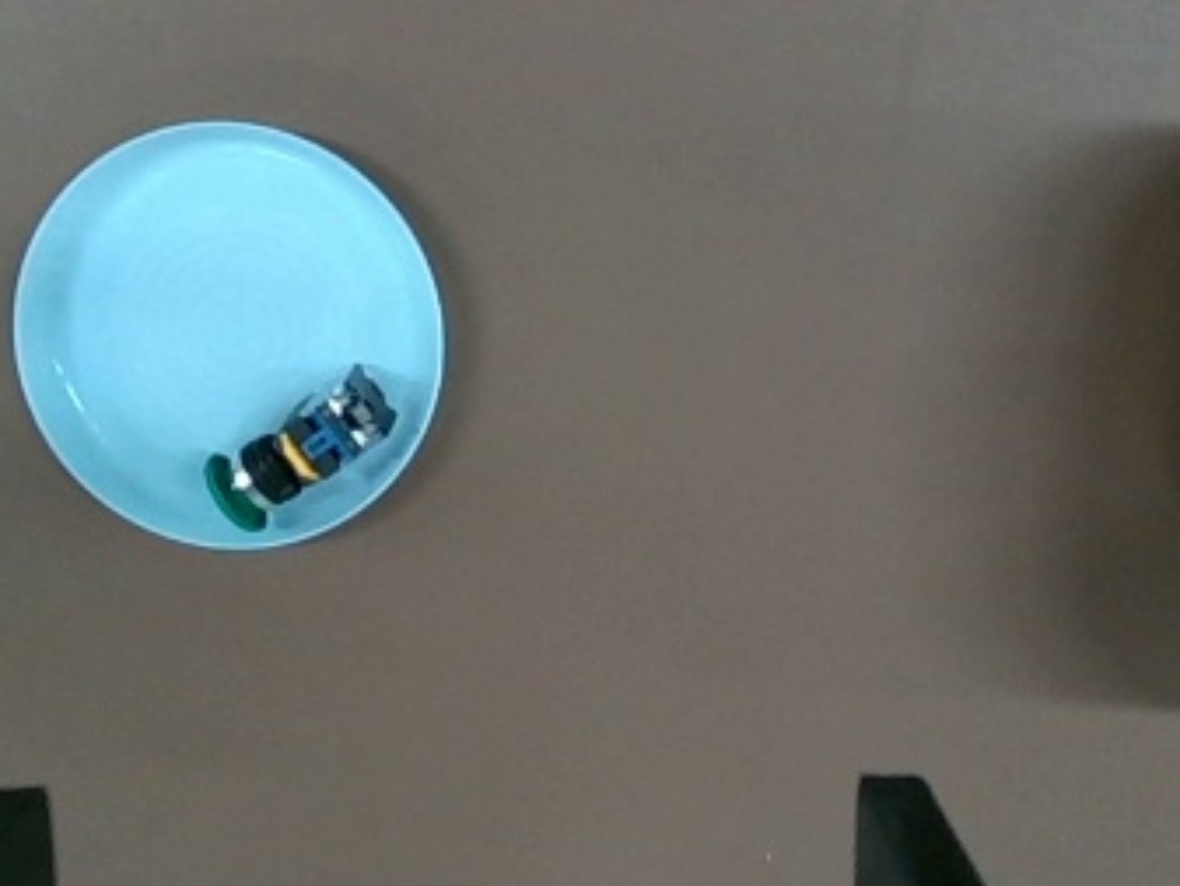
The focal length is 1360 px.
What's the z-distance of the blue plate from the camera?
600 millimeters
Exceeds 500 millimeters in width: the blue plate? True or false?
False
